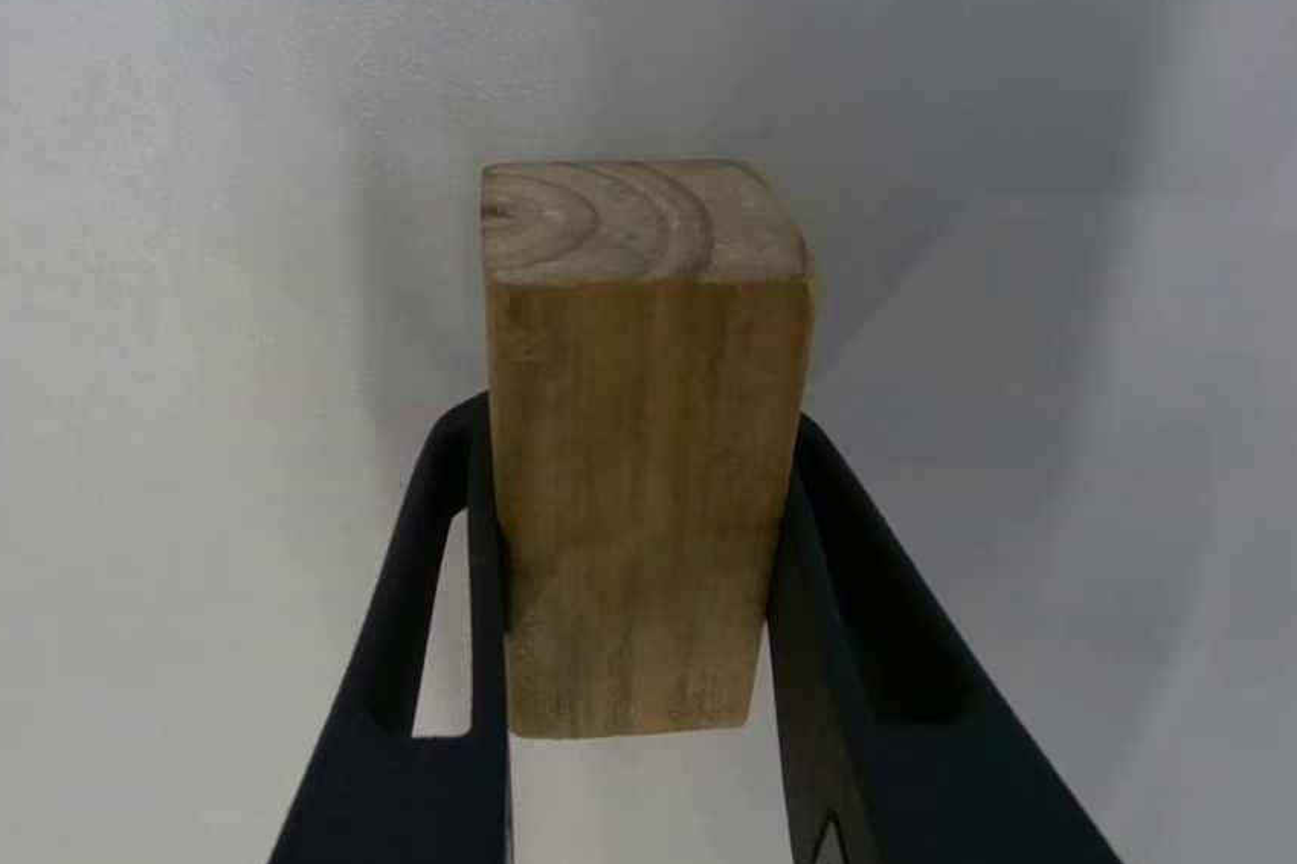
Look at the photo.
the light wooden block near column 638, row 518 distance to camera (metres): 0.096
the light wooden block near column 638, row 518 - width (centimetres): 2.8
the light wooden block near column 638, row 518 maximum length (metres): 0.063
